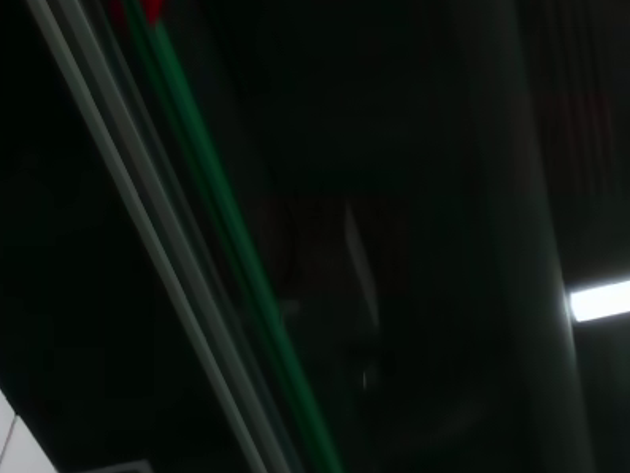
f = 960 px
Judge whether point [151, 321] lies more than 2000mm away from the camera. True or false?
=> true
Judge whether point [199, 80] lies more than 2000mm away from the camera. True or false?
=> true
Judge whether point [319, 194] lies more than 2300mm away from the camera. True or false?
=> true
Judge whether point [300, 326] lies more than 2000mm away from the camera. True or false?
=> true
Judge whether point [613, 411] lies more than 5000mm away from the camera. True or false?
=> false
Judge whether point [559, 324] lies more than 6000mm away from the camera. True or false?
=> false
